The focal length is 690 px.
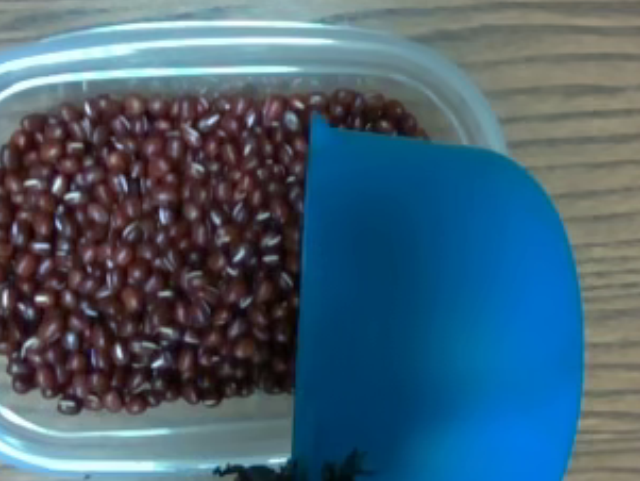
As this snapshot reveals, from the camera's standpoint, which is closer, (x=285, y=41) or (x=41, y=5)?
(x=285, y=41)

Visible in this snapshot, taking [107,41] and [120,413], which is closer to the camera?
[107,41]

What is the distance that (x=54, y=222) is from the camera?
200 mm

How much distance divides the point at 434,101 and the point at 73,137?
10.4 cm

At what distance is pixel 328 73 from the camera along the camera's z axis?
0.631 feet

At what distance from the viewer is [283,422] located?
0.198 meters

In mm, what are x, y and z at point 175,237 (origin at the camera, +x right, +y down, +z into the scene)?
(-43, -1, 204)

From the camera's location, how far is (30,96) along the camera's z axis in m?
0.187

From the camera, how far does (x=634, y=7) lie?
26.0 cm

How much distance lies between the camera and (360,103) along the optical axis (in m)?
0.207

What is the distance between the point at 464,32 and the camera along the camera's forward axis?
0.254 m

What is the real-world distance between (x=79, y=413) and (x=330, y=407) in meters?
0.124

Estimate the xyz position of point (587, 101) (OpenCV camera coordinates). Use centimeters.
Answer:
(10.1, -5.2, 26.1)

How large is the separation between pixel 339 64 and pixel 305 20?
0.226ft

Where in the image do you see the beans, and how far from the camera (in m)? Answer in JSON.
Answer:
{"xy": [141, 277], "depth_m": 0.201}

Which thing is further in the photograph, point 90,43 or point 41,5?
point 41,5

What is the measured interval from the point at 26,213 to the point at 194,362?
0.214ft

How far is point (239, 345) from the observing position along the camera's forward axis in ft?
0.671

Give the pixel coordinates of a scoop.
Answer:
[439,362]
